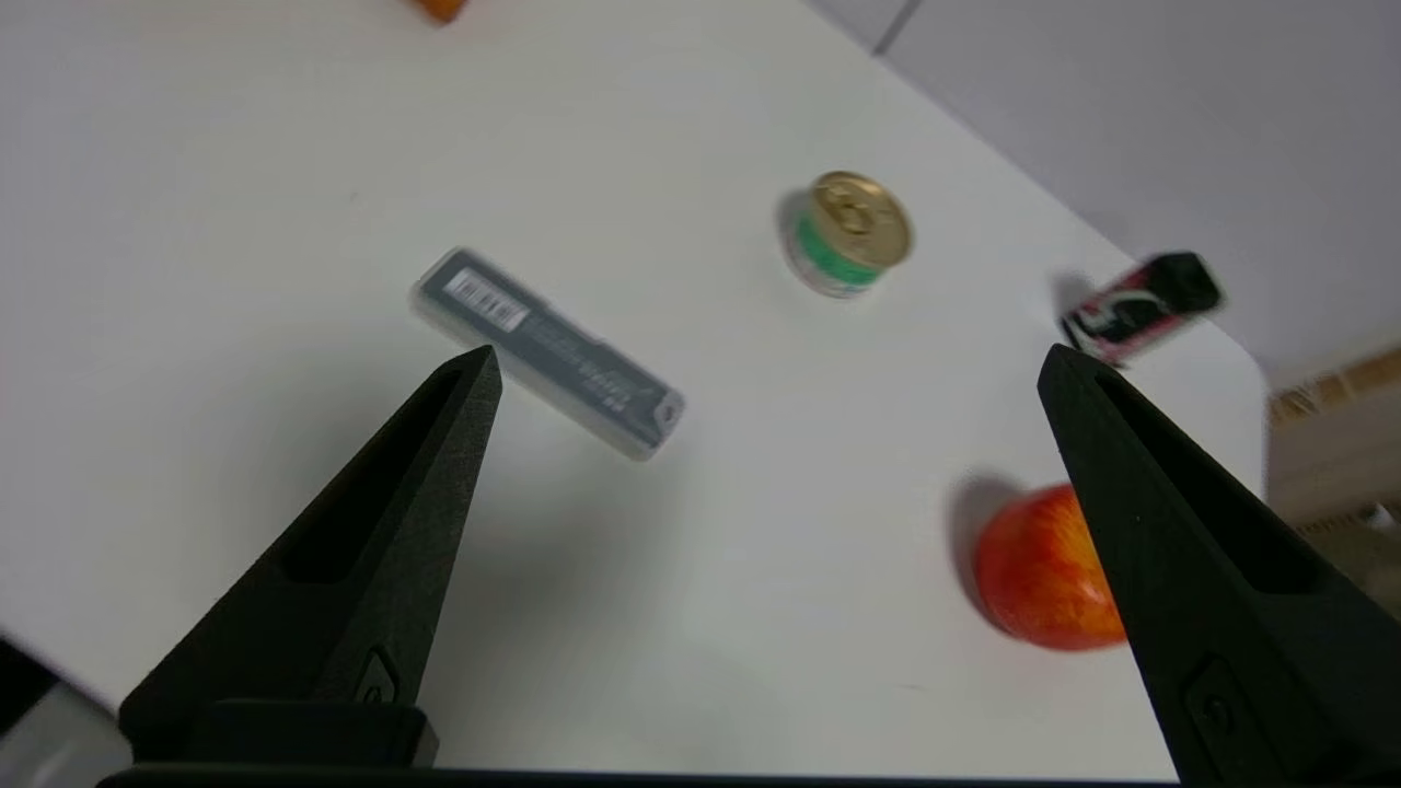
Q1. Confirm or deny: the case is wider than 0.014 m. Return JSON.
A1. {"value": true}

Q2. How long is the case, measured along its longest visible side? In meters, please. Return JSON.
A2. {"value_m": 0.127}

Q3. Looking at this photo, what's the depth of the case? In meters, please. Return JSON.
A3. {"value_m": 0.310}

